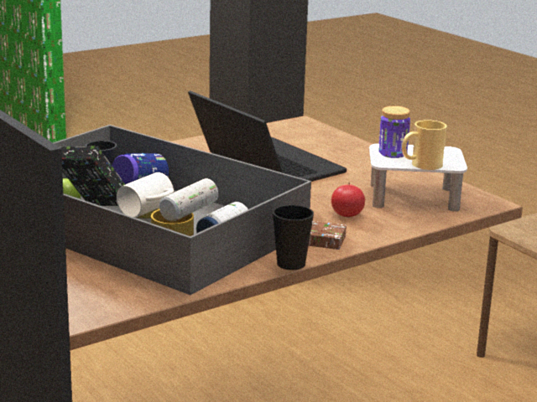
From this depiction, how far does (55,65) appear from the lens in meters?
5.37

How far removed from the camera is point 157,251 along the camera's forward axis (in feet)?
6.94

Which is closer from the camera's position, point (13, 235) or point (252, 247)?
point (13, 235)

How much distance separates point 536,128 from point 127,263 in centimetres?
420.1

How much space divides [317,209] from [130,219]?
1.782 ft

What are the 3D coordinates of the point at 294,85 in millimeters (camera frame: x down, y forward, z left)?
(-419, 3938, -95)

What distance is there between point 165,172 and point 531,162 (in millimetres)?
3293

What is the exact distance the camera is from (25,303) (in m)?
2.01

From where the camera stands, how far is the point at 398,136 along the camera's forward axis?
253.2cm

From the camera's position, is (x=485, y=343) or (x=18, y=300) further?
(x=485, y=343)

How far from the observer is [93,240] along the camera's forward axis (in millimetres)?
2219

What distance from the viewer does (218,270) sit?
215.0cm

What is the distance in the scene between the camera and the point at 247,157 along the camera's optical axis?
2697mm

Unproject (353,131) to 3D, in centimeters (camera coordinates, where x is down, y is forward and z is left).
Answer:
(-37.3, 582.7, -45.4)

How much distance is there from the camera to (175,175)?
2584 mm

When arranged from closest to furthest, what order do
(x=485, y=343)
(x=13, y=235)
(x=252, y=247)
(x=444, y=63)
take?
(x=13, y=235) < (x=252, y=247) < (x=485, y=343) < (x=444, y=63)

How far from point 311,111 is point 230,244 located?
402.8 cm

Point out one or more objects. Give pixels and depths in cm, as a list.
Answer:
- laptop [256, 141]: 261.1 cm
- jar [393, 131]: 252.8 cm
